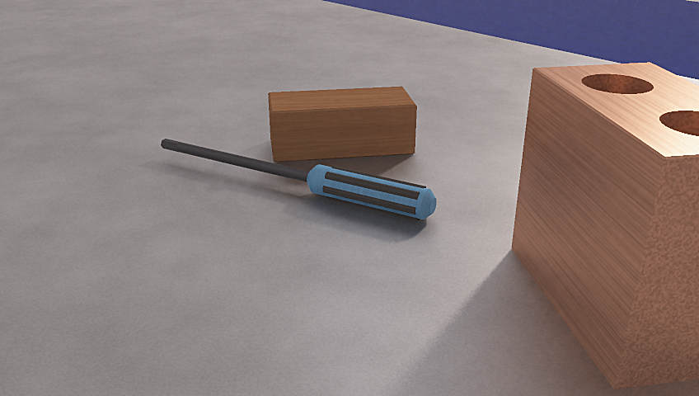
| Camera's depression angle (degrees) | 26 |
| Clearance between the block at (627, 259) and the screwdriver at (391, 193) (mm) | 35 |
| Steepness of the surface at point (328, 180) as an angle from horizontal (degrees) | 67 |
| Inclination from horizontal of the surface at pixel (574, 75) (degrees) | 0 |
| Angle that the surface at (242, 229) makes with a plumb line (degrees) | 90 |
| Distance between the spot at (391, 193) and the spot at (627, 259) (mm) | 114 |
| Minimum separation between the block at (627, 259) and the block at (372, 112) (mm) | 96 |
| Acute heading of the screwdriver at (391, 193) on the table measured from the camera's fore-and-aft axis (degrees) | 61 |
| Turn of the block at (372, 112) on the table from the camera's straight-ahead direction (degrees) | 82 |
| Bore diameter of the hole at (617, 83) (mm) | 21 |
